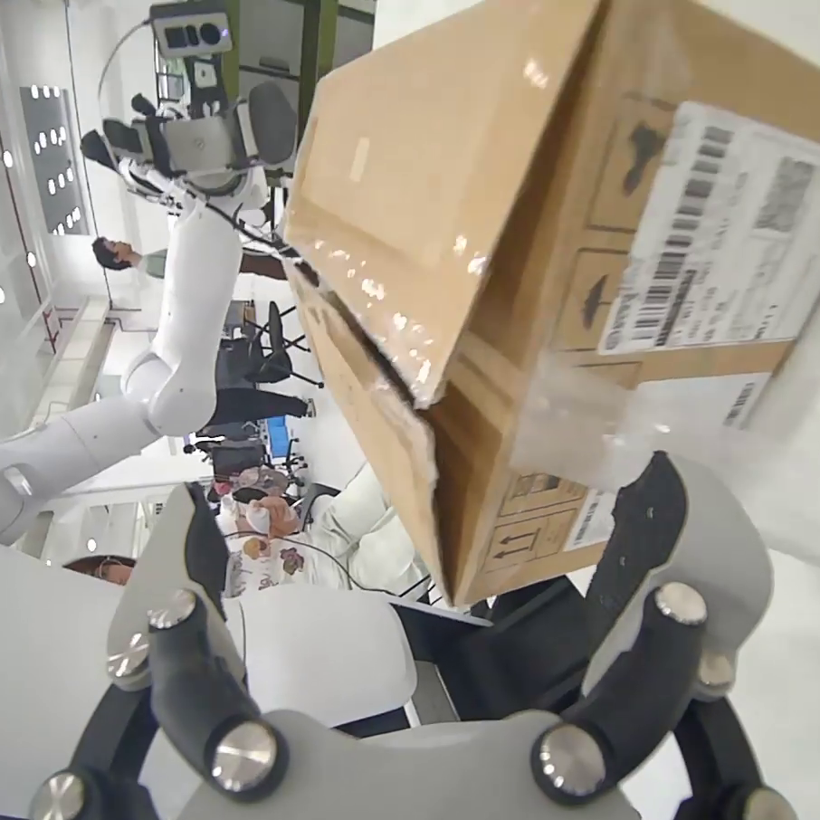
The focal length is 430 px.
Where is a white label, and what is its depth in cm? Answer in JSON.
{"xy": [749, 217], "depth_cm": 14.8}
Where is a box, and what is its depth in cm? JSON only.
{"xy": [628, 194], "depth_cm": 12.7}
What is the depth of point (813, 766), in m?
0.211
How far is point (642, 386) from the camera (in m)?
0.180
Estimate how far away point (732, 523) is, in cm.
7.9
